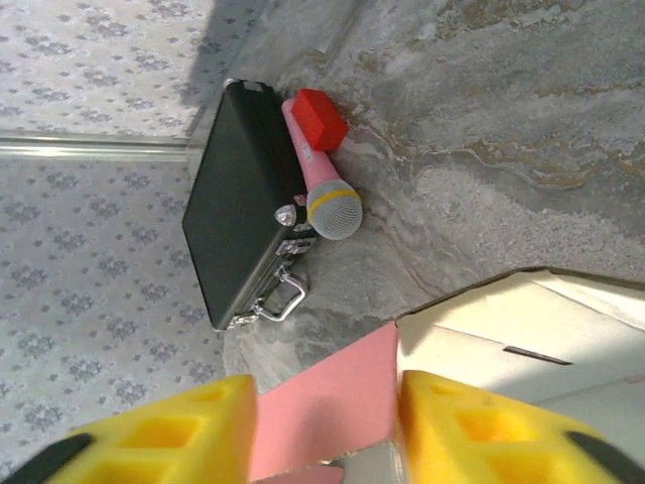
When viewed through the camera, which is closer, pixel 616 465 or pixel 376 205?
pixel 616 465

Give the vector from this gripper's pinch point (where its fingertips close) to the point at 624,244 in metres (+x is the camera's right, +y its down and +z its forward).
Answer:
(0.160, -0.034, 0.115)

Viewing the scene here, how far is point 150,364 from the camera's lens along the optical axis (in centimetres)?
73.0

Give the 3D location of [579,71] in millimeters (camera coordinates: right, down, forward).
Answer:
(143, -96, 217)

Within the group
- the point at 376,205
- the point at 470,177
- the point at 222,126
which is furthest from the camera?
the point at 222,126

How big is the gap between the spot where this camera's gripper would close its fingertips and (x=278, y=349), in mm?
482

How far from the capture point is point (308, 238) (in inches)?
16.61

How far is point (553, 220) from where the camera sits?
0.776 ft

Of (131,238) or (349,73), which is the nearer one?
(349,73)

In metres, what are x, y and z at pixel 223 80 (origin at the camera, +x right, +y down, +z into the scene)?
(-0.168, -0.270, 0.653)

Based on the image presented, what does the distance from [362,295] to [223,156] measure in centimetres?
24.0

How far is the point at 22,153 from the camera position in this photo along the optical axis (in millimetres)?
702

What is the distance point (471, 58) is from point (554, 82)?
0.063 metres

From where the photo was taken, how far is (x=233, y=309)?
20.67 inches

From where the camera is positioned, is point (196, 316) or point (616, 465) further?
point (196, 316)

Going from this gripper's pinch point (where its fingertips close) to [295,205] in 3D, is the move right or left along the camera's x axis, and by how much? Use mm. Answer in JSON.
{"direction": "left", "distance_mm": 28}

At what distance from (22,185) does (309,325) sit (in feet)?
1.969

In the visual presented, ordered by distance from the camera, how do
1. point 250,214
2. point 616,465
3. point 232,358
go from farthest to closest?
point 232,358, point 250,214, point 616,465

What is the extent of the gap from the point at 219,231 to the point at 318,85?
0.224 m

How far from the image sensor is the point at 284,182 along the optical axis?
0.393 m

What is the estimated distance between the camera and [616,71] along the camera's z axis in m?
0.204

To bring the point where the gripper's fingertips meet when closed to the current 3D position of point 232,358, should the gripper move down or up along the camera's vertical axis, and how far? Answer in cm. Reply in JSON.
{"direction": "down", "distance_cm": 17.5}

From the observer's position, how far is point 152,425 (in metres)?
0.072

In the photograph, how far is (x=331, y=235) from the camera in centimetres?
36.8

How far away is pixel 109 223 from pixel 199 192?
11.97 inches

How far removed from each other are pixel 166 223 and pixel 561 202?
748 millimetres

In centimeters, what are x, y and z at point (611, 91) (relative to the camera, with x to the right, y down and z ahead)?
(15.2, -8.0, 20.6)
